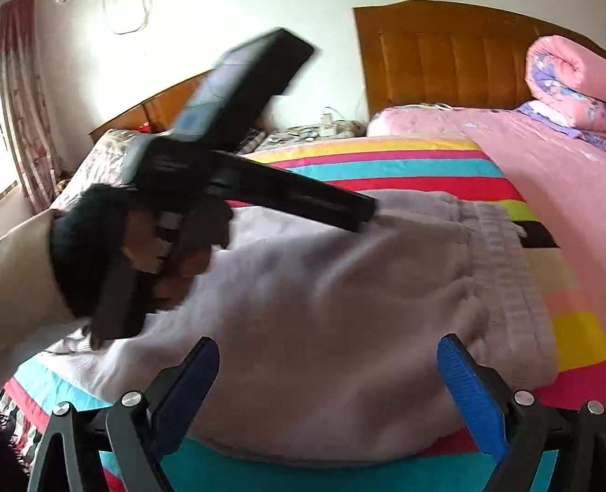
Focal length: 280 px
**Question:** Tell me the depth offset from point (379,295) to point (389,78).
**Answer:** 100.5 cm.

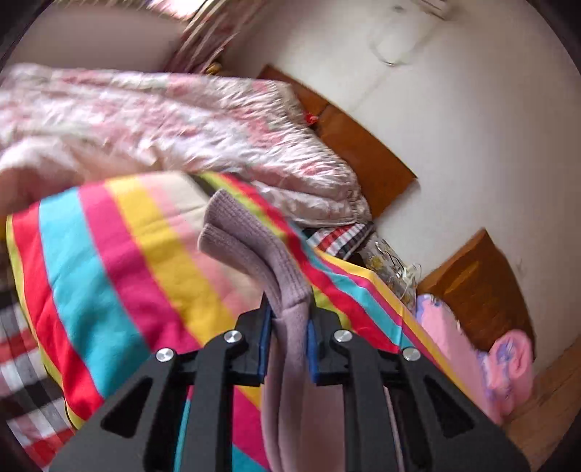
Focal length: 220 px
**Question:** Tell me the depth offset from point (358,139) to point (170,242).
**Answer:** -119.3 cm.

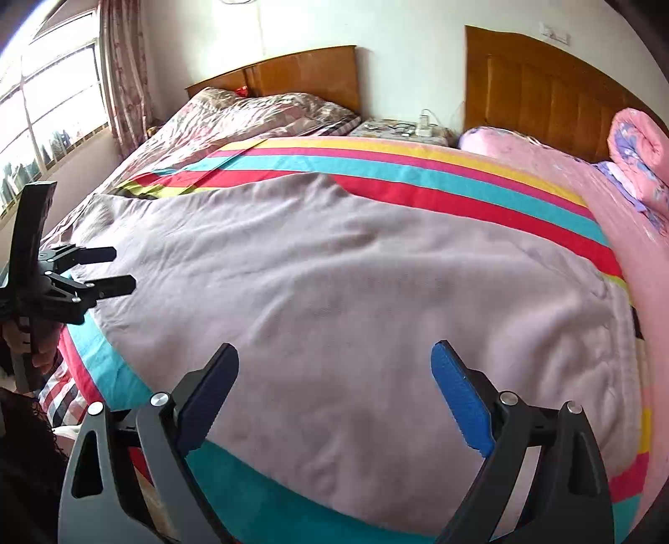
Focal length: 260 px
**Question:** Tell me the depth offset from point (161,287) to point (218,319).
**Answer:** -3.5 cm.

